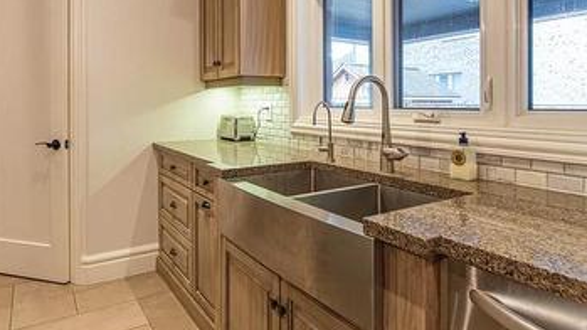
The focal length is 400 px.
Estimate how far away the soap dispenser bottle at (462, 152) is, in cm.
148.8
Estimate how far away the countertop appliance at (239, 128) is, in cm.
280.5
